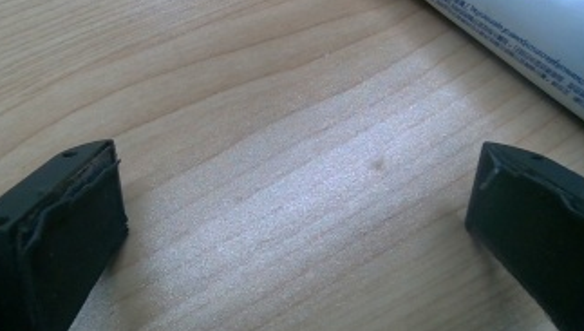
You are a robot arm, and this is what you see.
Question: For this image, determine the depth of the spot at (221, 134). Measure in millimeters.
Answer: approximately 111 mm

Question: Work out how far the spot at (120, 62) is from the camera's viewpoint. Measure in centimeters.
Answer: approximately 11.8 cm

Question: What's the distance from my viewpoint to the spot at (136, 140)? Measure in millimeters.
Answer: approximately 109 mm

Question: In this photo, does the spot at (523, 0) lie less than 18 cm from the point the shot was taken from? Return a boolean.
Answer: true

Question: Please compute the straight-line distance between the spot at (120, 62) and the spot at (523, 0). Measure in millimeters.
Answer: approximately 117 mm

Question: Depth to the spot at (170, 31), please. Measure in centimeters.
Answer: approximately 12.4 cm

